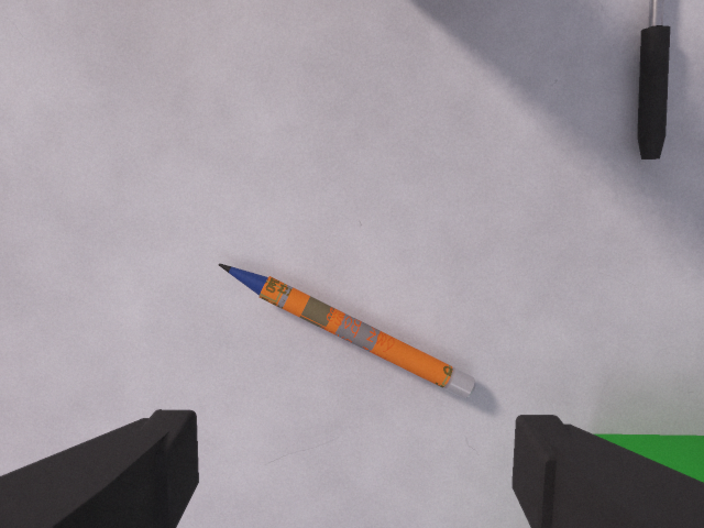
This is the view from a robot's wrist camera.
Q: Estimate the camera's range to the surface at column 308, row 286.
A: 7.7 in
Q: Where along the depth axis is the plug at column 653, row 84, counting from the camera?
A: 7.1 in
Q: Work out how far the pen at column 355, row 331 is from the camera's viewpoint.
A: 7.5 in
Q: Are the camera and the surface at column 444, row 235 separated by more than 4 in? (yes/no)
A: yes
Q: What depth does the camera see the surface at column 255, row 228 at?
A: 7.6 in
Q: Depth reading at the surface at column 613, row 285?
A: 7.7 in
